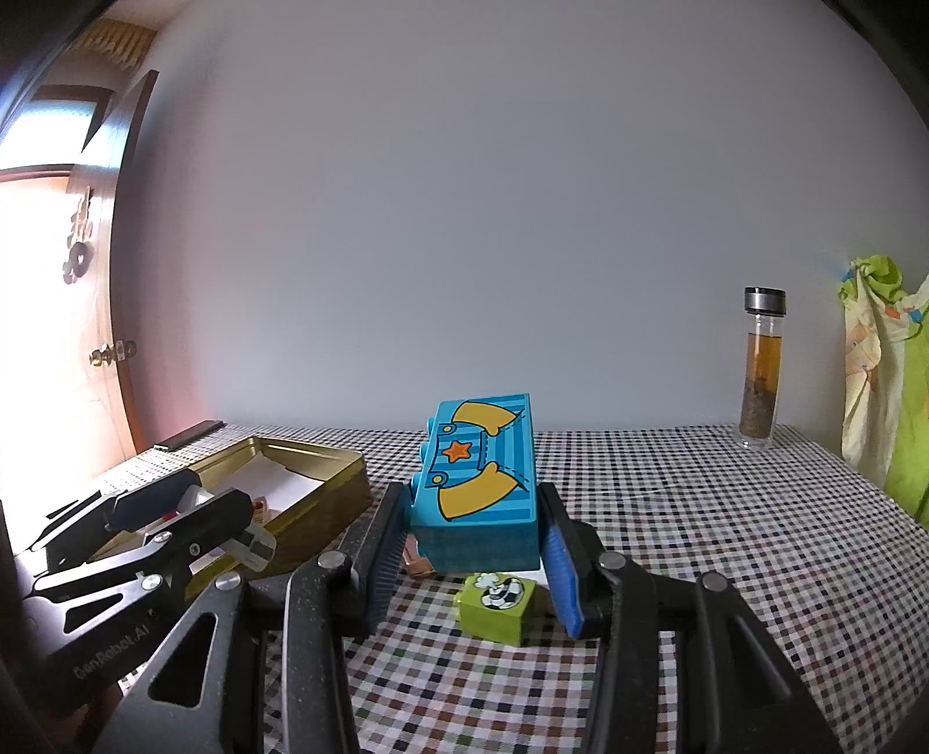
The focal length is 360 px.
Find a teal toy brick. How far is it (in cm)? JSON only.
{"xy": [472, 514], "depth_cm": 9.8}
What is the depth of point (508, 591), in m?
0.18
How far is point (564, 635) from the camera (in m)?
0.17
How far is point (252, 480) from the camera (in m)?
0.35
